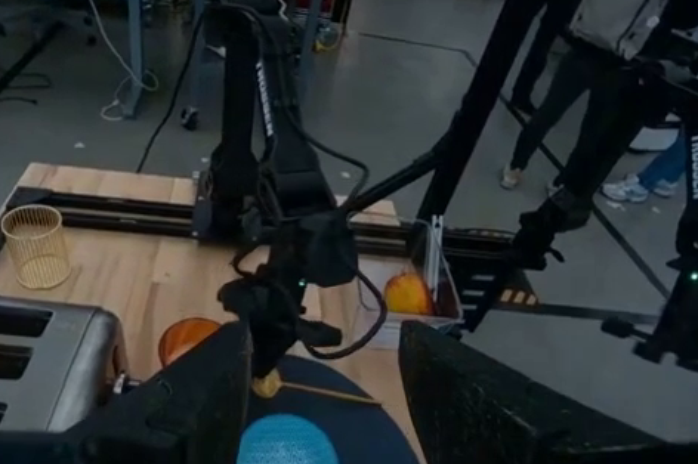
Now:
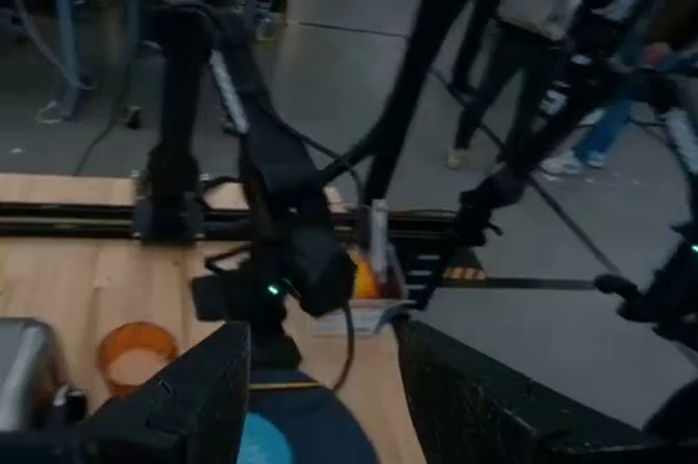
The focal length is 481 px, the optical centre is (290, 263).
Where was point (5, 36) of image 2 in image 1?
[76, 36]
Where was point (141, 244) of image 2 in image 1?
[198, 243]
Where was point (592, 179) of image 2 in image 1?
[658, 208]
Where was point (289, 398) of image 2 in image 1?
[338, 407]
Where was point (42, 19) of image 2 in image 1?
[110, 22]
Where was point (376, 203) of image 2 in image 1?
[435, 218]
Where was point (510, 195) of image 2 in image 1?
[572, 220]
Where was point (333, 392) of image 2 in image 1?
[381, 404]
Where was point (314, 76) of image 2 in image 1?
[370, 86]
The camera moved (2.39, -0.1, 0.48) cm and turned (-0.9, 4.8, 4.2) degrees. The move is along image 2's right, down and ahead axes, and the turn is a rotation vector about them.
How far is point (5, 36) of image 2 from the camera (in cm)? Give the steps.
In image 1: (76, 36)
Lens distortion: small
Without the rotation = (76, 36) rotated by (0.9, -4.8, -4.2) degrees = (6, 35)
Disparity in x = 6 - 5 = 1 px, too small to triangulate
Estimated depth ≈ 332.9 cm
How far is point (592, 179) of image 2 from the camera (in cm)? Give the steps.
In image 1: (658, 208)
Lens distortion: small
Without the rotation = (658, 208) rotated by (0.9, -4.8, -4.2) degrees = (594, 180)
Disparity in x = 594 - 592 = 2 px, too small to triangulate
Estimated depth ≈ 323.8 cm
